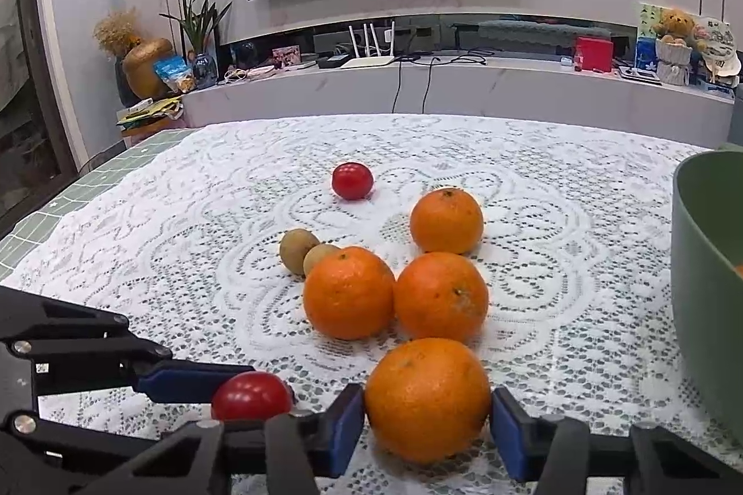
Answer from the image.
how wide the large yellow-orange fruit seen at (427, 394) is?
approx. 4.1 cm
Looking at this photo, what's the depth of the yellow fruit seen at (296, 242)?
approx. 24.5 cm
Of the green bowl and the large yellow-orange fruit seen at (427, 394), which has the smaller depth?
the large yellow-orange fruit
